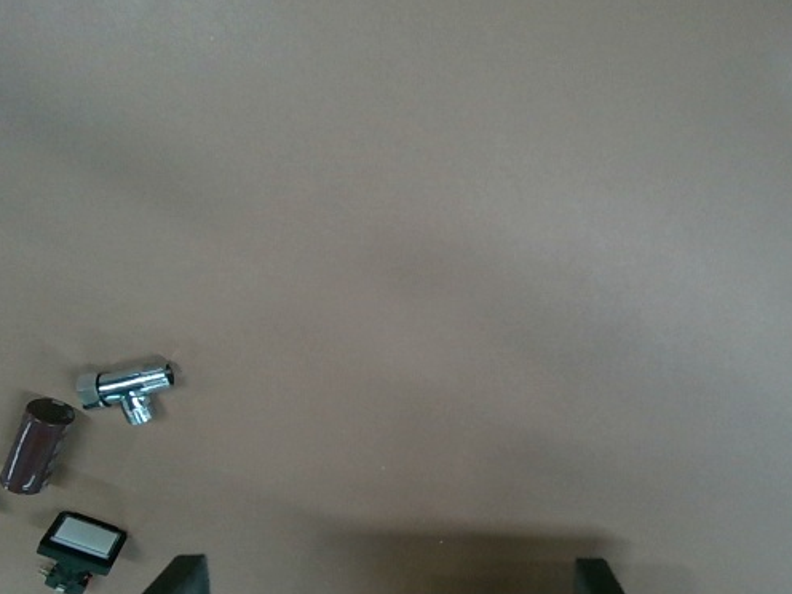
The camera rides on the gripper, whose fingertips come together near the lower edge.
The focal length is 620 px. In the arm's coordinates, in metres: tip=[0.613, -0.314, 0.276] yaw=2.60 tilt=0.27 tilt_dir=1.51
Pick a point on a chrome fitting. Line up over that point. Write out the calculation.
Chrome fitting: at (131, 387)
Going straight down, the gripper lands at: (361, 318)
Error right in the image ≈ -0.153 m
Error up in the image ≈ -0.035 m
Image right, in the arm's axes = (cos(yaw), sin(yaw)) = (cos(2.60), sin(2.60)) = (-0.857, 0.516)
Image up, in the arm's axes = (-sin(yaw), cos(yaw)) = (-0.516, -0.857)
Move = error right * image right + error up * image up = -0.153 * (-0.857, 0.516) + (-0.035) * (-0.516, -0.857) = (0.149, -0.049) m
Goal = tip + move = (0.613, -0.314) + (0.149, -0.049) = (0.762, -0.363) m
Distance to move = sqrt(0.149^2 + (-0.049)^2) = 0.157 m
Lined up before moving (within 0.02 m)? 0.157 >= 0.02, so no
